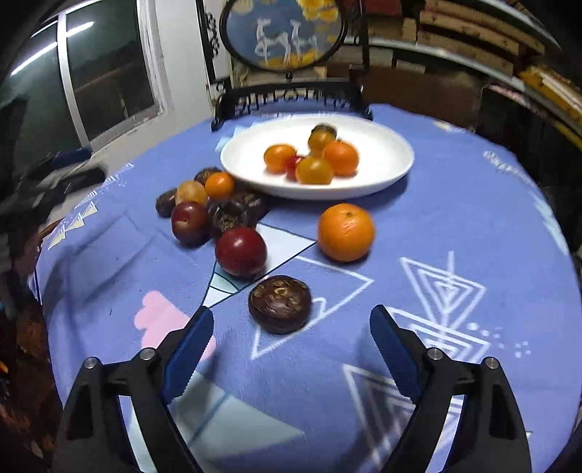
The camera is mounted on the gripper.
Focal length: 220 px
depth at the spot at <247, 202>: 8 inches
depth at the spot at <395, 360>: 3 inches
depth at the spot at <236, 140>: 12 inches
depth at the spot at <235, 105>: 19 inches
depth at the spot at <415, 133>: 15 inches
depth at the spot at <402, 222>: 8 inches
